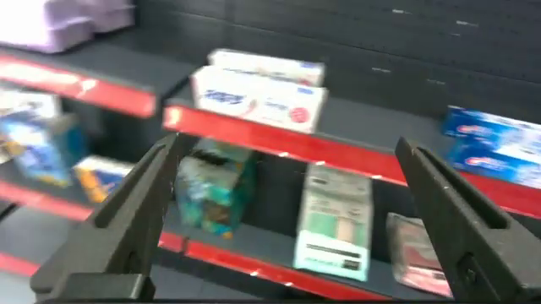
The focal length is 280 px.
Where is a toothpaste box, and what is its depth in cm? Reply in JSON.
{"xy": [279, 104], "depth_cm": 41.5}
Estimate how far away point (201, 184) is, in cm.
61.0
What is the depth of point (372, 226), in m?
0.784
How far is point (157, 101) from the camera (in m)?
0.457
